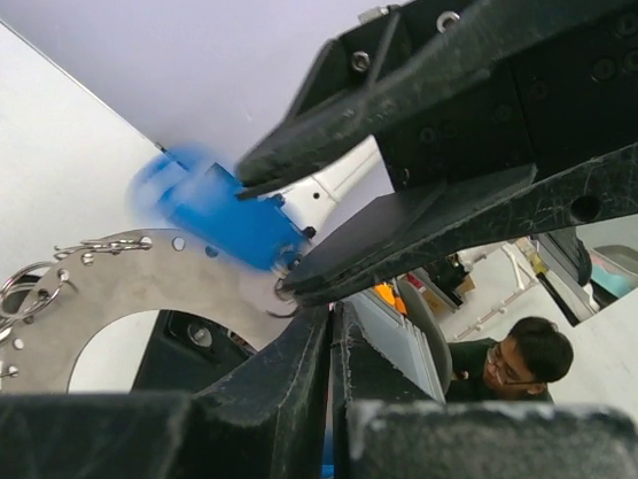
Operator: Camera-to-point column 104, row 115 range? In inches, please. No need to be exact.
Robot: about 27 in
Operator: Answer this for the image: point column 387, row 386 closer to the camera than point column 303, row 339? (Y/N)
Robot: Y
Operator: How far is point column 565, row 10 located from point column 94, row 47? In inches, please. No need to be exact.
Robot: about 30 in
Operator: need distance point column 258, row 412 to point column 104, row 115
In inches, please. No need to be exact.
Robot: about 28 in
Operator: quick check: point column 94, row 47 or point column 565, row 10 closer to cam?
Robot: point column 565, row 10
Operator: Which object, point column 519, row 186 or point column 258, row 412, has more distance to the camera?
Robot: point column 519, row 186
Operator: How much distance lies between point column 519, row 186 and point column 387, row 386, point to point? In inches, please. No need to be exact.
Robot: about 3 in
